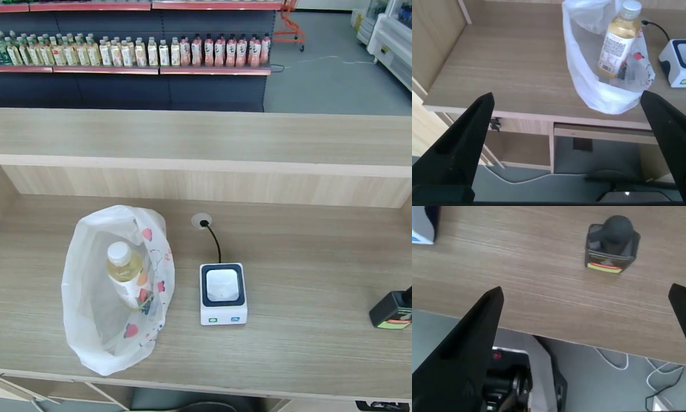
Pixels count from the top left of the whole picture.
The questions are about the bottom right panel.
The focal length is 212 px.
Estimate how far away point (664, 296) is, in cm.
35.1
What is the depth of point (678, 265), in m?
0.352
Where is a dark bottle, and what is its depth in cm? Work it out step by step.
Position in the image: (612, 245)
Endpoints: (586, 238), (638, 248)
Apparent size = sqrt((638 - 586)^2 + (248 - 238)^2) = 53 px
Actual size ≈ 6.1 cm
Distance from the camera = focal length * actual size / apparent size = 212 * 6.1 / 53 = 24.4 cm
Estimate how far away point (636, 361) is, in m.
1.065
